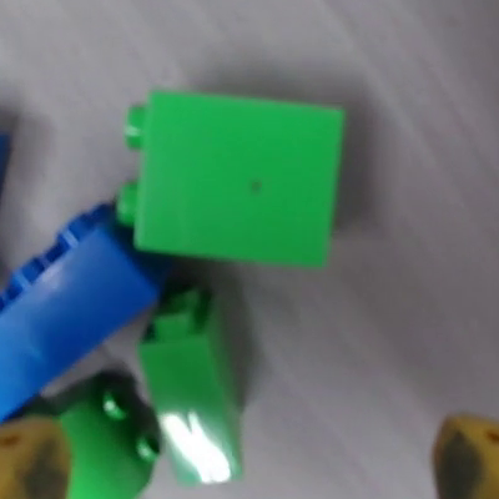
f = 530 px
Is rightward gripper motion going to take it away from the small green brick @ (x=191, y=401)?
Answer:
Yes
Which way in the image, up or down, should the robot move the large green brick @ (x=238, y=179) to put it at the small green brick @ (x=191, y=401)?
Answer:
down
